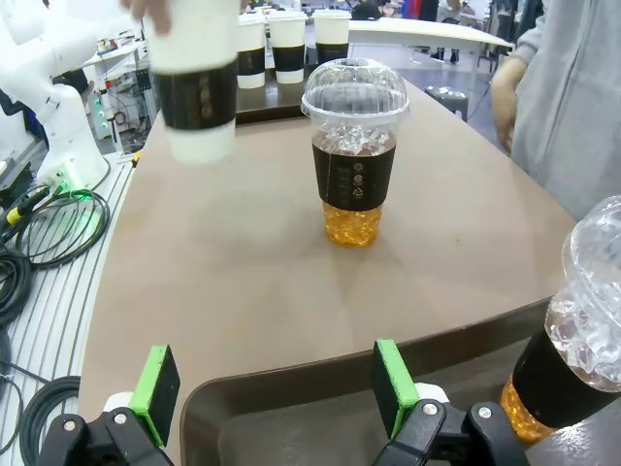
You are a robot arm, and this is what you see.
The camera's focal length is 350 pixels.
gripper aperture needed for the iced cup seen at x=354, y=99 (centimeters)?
I'd say 7.2cm.
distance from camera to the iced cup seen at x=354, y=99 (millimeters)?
About 254mm.
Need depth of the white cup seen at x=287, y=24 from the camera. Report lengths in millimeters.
About 666mm.
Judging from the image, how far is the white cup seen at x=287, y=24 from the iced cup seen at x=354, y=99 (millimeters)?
About 555mm apart.
